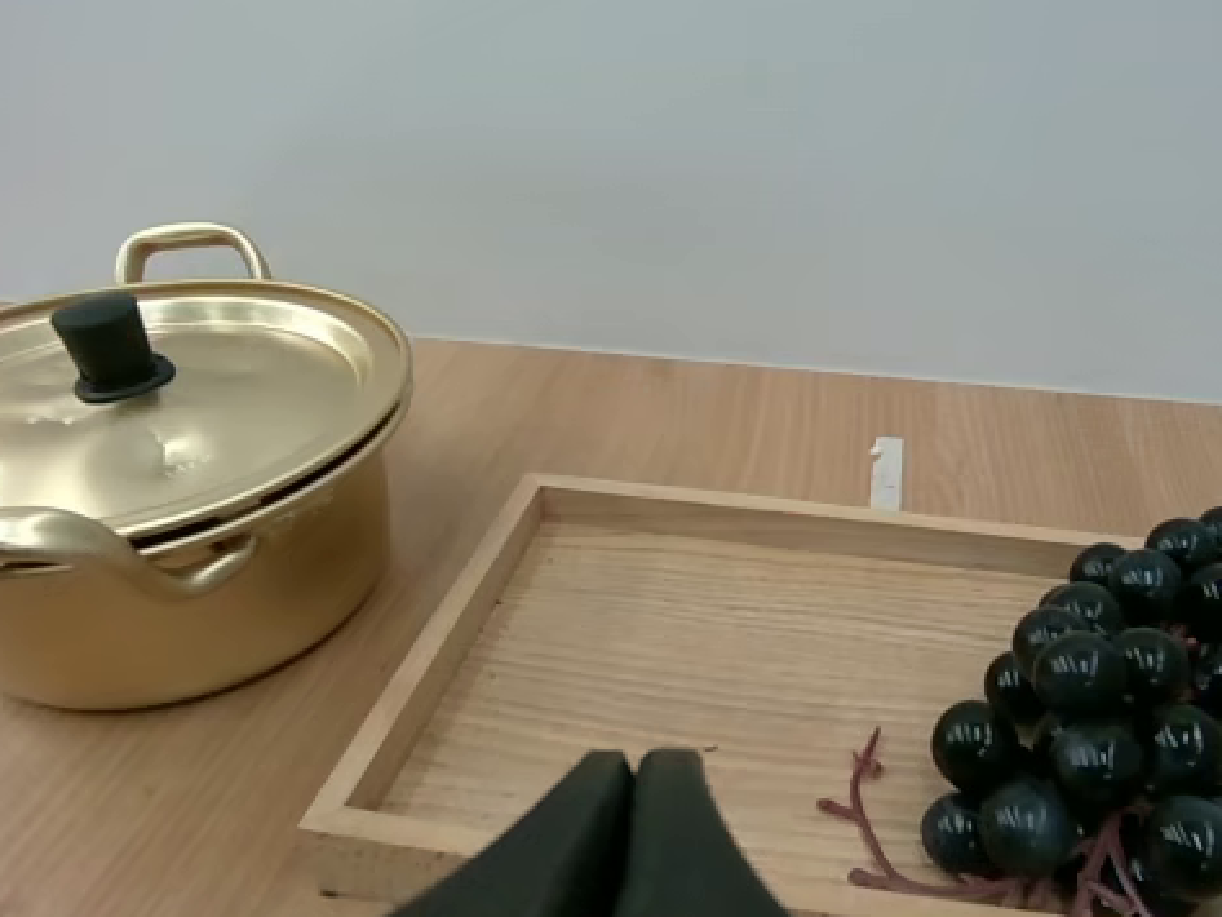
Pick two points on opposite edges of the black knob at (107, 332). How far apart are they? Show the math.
True size ≈ 3.0 cm
Edges: (94, 294), (130, 396)
Size in the image = √((130 − 94)² + (396 − 294)²) = 108 px
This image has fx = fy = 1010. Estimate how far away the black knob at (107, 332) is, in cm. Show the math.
Depth = focal length × true size ÷ size in the image = 1010 × 3.0 ÷ 108 = 28.1 cm
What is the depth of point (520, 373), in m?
0.476
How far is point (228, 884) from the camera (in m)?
0.247
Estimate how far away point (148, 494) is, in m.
0.260
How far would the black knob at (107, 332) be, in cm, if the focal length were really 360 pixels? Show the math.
Depth = focal length × true size ÷ size in the image = 360 × 3.0 ÷ 108 = 10.0 cm
